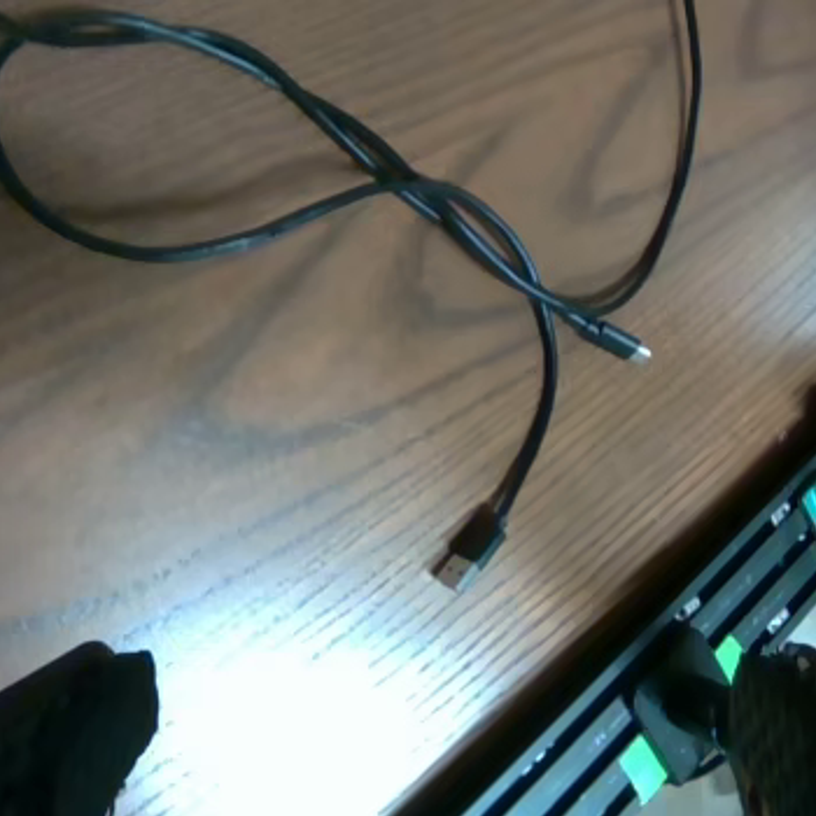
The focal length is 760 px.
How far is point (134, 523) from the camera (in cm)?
25.0
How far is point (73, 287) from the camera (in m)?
0.24
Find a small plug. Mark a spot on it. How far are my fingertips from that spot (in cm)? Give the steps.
Where the fingertips would meet: at (441, 688), depth ≈ 9.5 cm
Small plug: at (476, 539), depth ≈ 30.4 cm
Forward = object depth - fingertip depth = 30.4 - 9.5 = 20.9 cm
Right of the fingertips ≈ 1.2 cm
Down from the fingertips ≈ 1.4 cm
Straight-line distance = sqrt(forward^2 + right^2 + down^2) = sqrt(20.9^2 + 1.2^2 + 1.4^2) = 21.0 cm
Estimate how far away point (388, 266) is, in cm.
29.5
